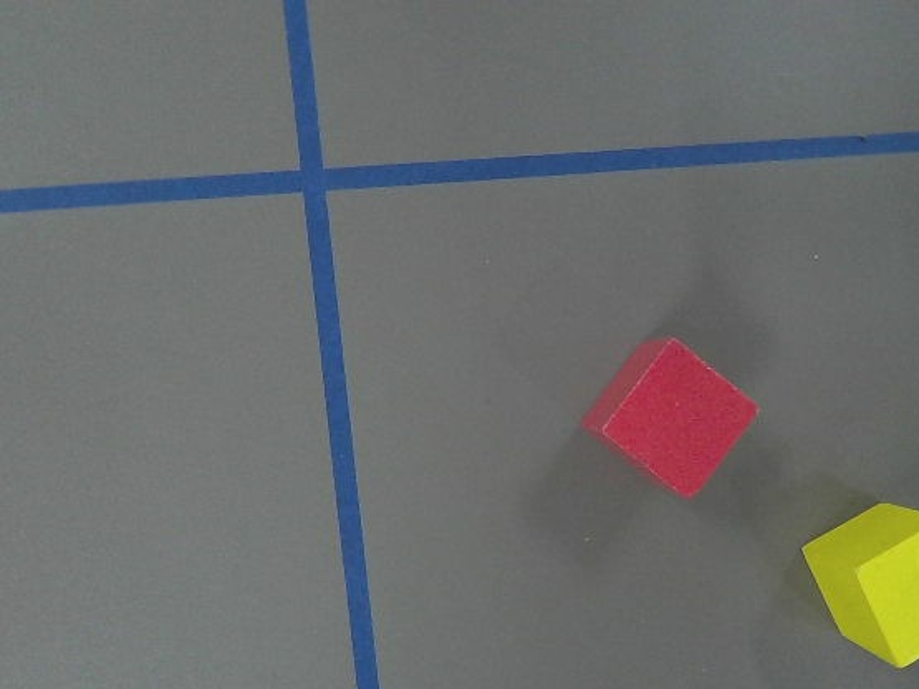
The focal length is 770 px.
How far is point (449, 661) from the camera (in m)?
0.364
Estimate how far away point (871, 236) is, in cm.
38.4
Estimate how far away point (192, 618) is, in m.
0.348
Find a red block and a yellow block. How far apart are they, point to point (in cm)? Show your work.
Red block: at (668, 413), depth: about 32.2 cm
Yellow block: at (891, 575), depth: about 33.7 cm
Difference across the image: about 12.4 cm
Depth difference = 33.7 - 32.2 = 1.5 cm
Distance = sqrt(difference across the image^2 + depth difference^2) = sqrt(12.4^2 + 1.5^2) = 12.5 cm
